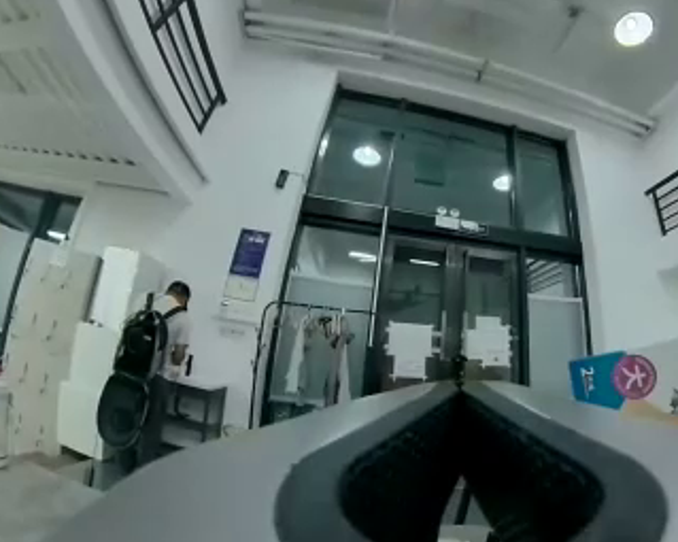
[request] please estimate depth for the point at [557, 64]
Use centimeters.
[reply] Roughly 313.7 centimeters.
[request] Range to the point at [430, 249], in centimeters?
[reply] Around 322.4 centimeters.
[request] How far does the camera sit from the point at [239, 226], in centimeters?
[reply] 308.1 centimeters from the camera.
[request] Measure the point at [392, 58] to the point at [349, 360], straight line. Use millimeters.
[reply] The distance is about 3438 millimeters.
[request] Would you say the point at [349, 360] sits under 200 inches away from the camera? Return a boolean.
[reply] true
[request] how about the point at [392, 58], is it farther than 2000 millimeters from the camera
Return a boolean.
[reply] true
